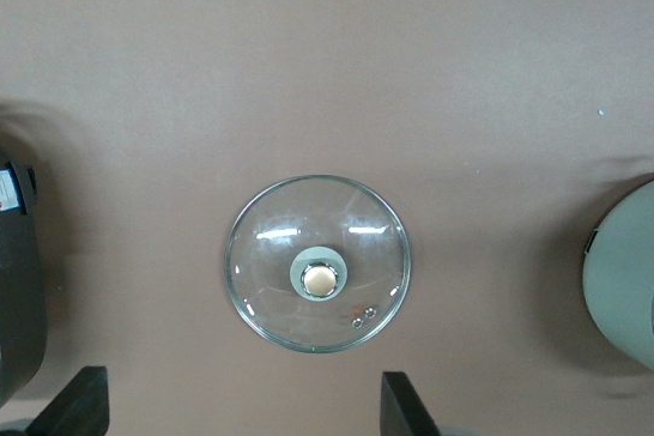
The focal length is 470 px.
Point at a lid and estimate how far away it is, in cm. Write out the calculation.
Location: (316, 252)
Edge pixels: (225, 263), (410, 263)
Apparent size = 410 - 225 = 185 px
Physical size ~ 24.1 cm
Depth = focal length * physical size / apparent size = 470 * 24.1 / 185 = 61.2 cm
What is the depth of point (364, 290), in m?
0.61
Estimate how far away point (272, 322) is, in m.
0.63
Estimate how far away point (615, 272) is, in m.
0.52
